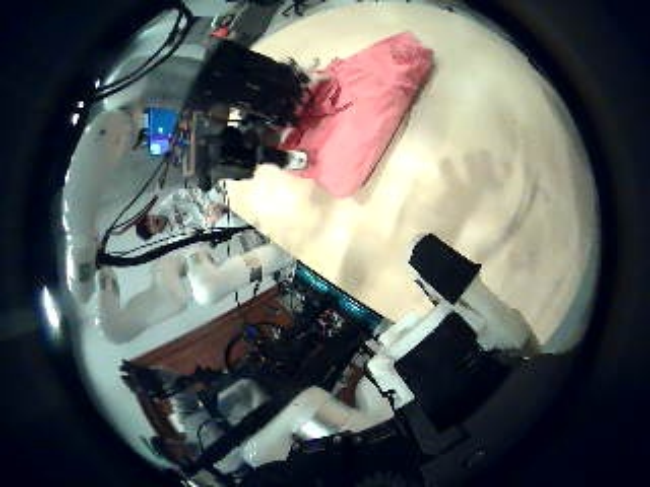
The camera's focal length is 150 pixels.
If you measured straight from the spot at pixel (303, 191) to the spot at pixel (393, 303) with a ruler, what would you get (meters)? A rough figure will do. Approx. 0.32m.
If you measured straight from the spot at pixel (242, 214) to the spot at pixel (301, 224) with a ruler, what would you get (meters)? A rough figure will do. Approx. 0.35m.
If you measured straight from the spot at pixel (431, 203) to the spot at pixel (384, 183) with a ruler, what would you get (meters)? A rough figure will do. Approx. 0.08m.
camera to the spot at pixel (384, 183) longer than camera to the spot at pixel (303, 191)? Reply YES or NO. NO.
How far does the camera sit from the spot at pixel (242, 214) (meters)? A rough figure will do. Approx. 0.59m.
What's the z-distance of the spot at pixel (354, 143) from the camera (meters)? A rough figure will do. Approx. 0.18m.
